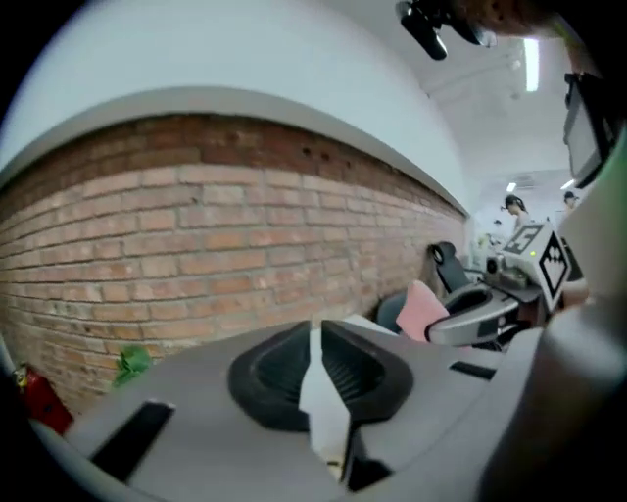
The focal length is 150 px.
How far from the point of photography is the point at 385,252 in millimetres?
674

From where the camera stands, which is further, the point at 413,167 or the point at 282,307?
the point at 413,167

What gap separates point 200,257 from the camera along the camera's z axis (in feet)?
1.075

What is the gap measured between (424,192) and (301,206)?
3.442ft

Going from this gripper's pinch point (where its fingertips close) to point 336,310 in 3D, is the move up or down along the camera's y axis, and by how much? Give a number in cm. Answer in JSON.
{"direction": "down", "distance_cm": 18.2}

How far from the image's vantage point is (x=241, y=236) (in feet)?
1.243

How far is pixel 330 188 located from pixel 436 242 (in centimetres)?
113.7

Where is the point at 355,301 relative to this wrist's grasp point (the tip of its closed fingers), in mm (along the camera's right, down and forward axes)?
(164, 165, 470)

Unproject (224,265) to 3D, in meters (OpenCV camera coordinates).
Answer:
(-0.240, 0.043, 0.359)

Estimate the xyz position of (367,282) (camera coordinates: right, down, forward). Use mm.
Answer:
(237, 149, 615)

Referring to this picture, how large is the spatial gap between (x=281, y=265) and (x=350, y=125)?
0.498 m

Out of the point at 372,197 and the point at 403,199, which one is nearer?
the point at 372,197

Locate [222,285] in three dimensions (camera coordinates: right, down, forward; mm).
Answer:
(-247, 100, 355)

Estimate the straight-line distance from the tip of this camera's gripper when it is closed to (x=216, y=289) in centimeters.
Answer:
36.4

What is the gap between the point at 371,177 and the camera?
624 millimetres

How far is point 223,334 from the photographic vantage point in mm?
349

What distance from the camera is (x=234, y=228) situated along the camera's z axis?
1.211 ft

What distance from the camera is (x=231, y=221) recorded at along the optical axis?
365 millimetres

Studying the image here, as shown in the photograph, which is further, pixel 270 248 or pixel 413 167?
pixel 413 167

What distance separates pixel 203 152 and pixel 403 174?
995 mm

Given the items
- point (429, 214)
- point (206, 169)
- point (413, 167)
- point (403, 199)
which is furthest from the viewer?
point (429, 214)

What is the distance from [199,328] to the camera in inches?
12.51

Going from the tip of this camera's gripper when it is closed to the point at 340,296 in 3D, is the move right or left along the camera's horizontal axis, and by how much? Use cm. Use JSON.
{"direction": "right", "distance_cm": 9.4}

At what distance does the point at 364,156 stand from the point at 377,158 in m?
0.103

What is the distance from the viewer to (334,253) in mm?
528

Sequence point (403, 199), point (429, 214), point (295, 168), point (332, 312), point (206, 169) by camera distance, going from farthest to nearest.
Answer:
1. point (429, 214)
2. point (403, 199)
3. point (332, 312)
4. point (295, 168)
5. point (206, 169)

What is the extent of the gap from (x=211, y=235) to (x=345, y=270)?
0.461 m
